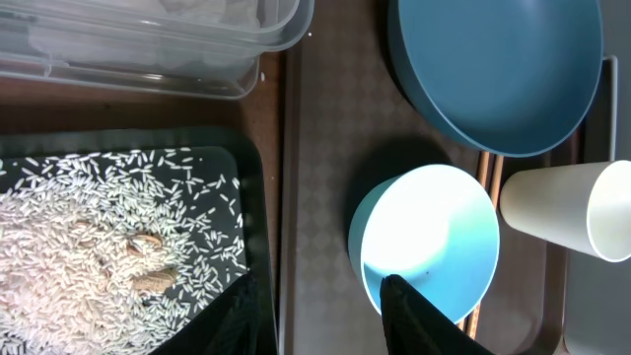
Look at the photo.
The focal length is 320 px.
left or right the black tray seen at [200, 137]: left
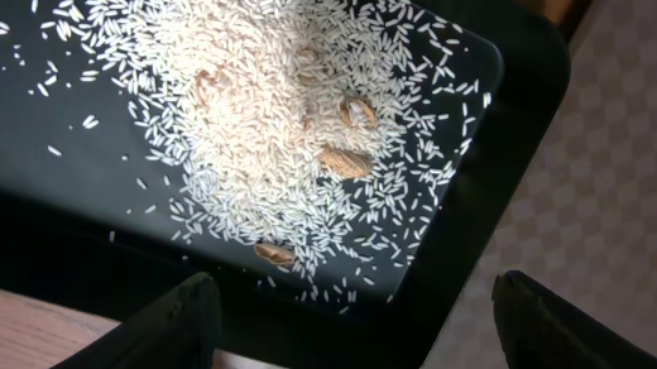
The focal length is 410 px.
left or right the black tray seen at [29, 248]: left
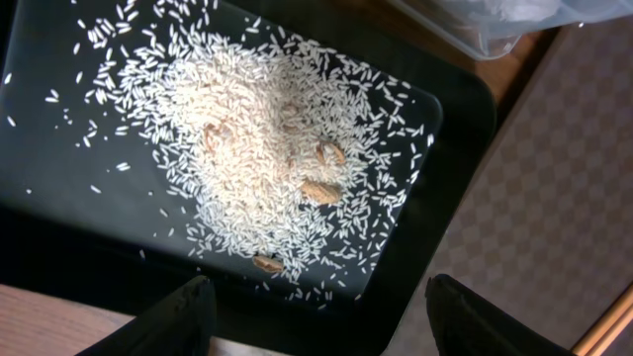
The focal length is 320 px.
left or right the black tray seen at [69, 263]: left
